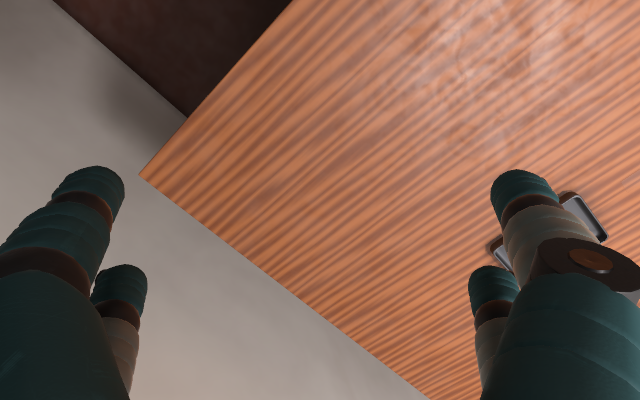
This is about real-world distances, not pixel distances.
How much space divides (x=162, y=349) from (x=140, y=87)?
0.855 meters

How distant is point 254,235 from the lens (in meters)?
0.590

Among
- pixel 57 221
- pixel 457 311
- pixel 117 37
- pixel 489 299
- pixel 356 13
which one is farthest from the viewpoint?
pixel 117 37

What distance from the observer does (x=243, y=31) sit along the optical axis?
3.770 feet

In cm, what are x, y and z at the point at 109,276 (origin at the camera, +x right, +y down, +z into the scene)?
(-7.1, 2.6, 12.5)

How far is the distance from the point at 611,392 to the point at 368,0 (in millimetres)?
478

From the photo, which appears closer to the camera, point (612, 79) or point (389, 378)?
point (612, 79)

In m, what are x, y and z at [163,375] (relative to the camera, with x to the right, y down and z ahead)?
(-0.248, 0.278, 0.591)

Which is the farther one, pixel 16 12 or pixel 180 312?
pixel 16 12

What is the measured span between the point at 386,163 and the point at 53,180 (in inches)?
23.51

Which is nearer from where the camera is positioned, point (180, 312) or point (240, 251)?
point (240, 251)

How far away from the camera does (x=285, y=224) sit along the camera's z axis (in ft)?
1.910

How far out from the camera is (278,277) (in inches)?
24.75

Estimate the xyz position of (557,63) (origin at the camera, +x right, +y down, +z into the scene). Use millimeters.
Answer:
(306, -176, 481)

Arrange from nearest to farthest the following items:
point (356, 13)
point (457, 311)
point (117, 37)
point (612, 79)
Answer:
point (356, 13) → point (612, 79) → point (457, 311) → point (117, 37)

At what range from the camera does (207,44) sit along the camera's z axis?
1.164 meters

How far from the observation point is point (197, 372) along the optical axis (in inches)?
25.27

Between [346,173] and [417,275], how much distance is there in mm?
226

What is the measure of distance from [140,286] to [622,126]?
0.637m

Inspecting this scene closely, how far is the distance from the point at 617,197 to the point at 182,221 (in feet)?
2.759

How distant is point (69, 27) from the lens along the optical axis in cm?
107.2

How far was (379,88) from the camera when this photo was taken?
1.613ft

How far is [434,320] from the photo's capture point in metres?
0.679
